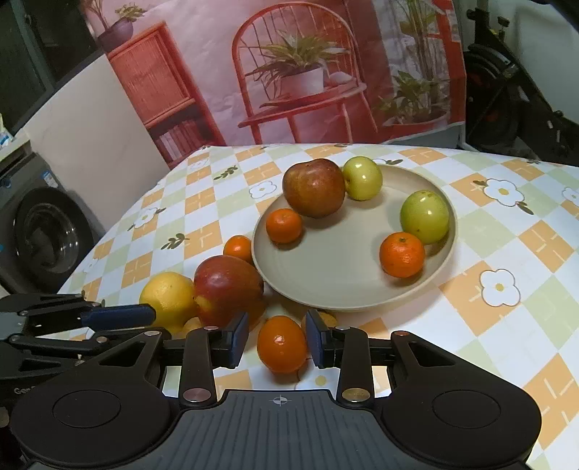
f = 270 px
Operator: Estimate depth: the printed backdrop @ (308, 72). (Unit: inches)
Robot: About 28.4in.
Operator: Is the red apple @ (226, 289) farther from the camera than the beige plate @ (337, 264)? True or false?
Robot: False.
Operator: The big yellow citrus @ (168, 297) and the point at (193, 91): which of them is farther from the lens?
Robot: The point at (193, 91).
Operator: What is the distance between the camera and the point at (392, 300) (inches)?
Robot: About 6.7in.
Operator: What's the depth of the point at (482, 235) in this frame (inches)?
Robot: About 8.1in.
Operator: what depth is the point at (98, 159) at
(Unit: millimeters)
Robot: About 1010mm.
